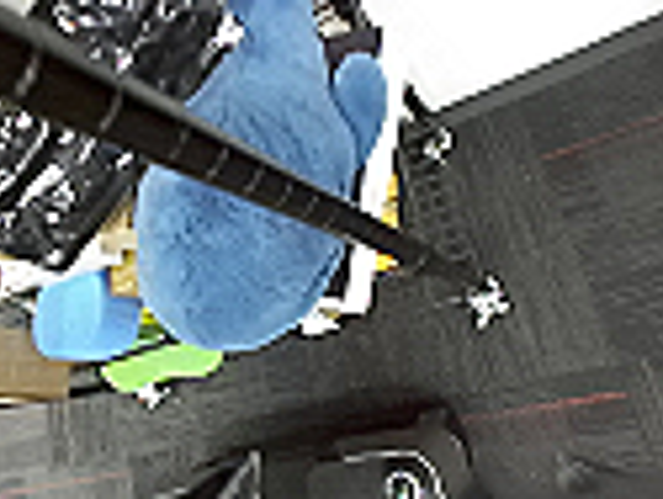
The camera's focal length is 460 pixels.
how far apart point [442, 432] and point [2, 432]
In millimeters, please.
1579

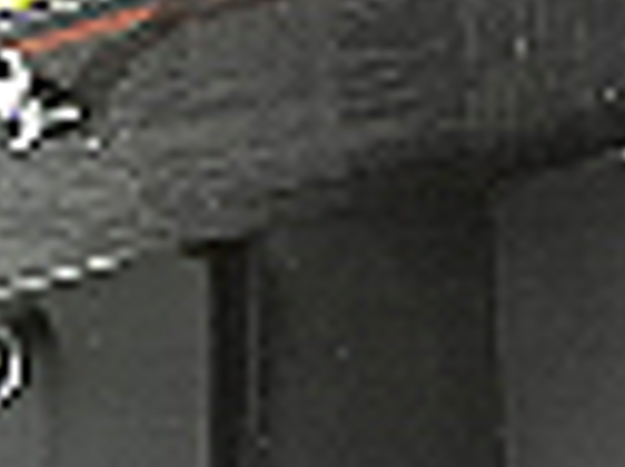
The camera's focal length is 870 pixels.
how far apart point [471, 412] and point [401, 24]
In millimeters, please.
449

